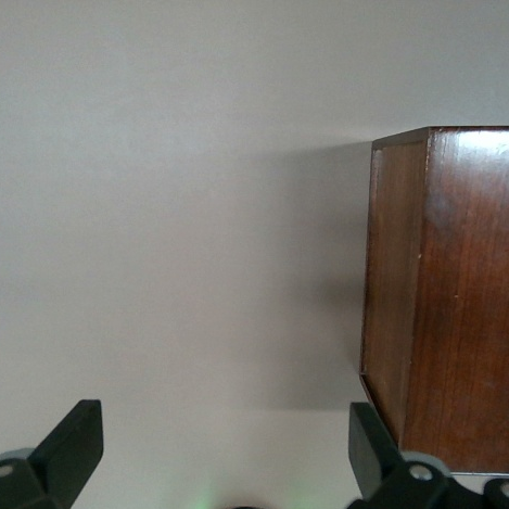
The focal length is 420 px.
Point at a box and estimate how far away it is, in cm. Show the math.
Location: (487, 305)
Edges: (478, 127), (478, 471)
Apparent size = 471 - 127 = 344 px
Physical size ≈ 33.8 cm
Depth = focal length × physical size / apparent size = 420 × 33.8 / 344 = 41.3 cm
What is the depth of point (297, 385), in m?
0.646
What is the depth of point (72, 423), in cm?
13.1
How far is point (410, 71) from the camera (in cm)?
54.1
